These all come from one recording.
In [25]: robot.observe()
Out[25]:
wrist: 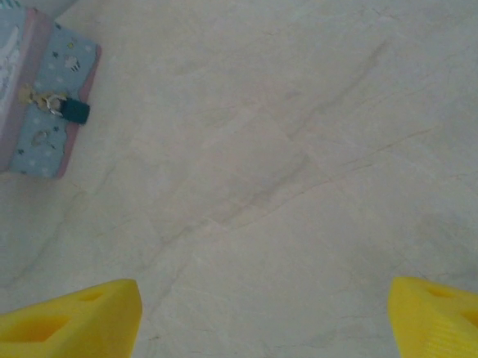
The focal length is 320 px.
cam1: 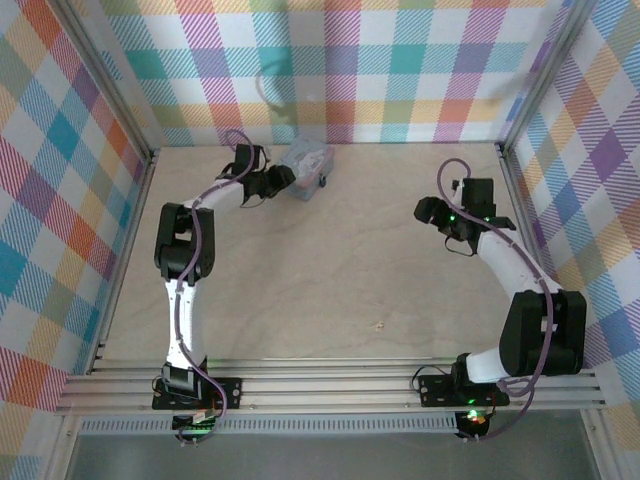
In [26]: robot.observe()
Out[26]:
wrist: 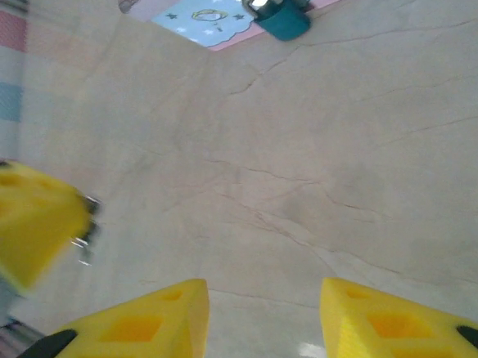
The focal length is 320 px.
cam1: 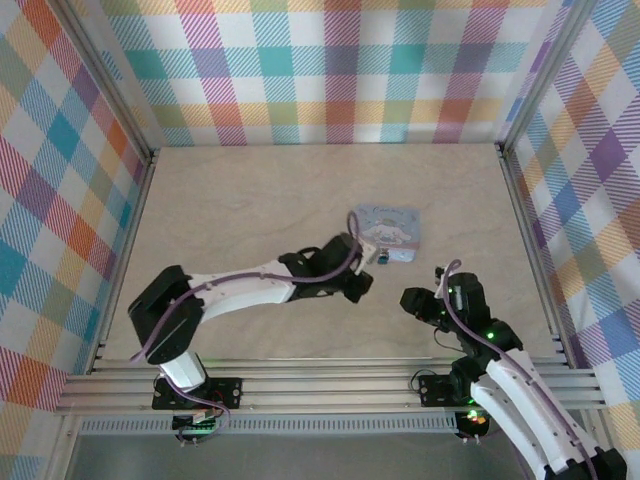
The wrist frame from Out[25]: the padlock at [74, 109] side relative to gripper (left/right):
left
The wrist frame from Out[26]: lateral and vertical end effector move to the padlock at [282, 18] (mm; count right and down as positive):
[12, -71]
